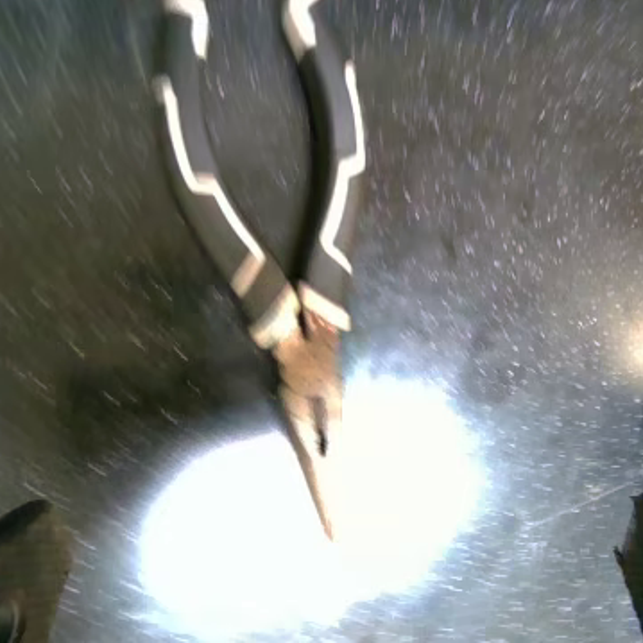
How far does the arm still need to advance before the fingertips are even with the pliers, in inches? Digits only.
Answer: 3.3
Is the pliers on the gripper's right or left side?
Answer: left
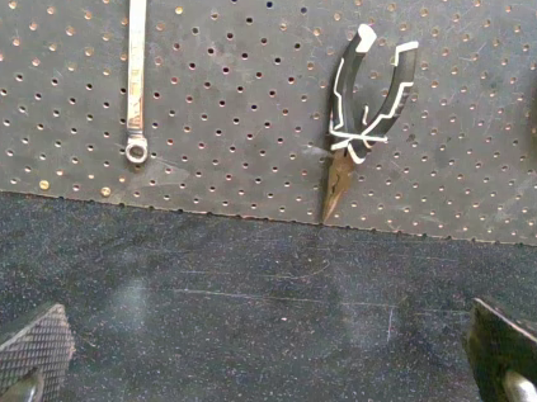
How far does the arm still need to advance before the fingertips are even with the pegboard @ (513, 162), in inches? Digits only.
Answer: 10.8
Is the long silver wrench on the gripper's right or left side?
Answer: left
